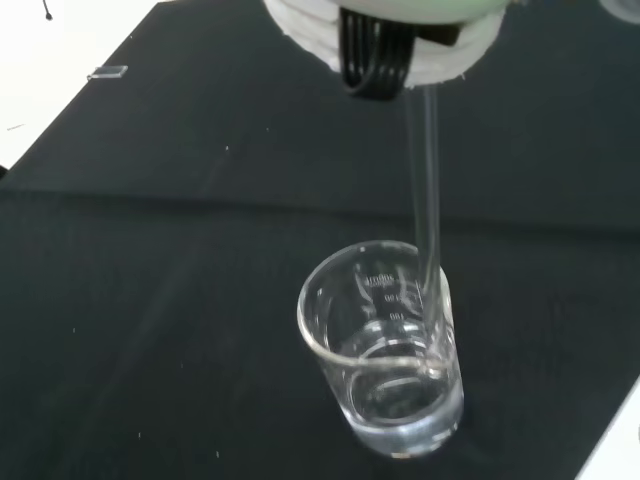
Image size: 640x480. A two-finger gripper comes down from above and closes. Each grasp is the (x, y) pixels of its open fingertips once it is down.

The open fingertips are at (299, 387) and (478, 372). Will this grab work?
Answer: Yes

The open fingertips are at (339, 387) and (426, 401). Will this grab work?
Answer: No

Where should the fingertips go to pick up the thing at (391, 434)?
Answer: [[291, 360], [475, 308]]

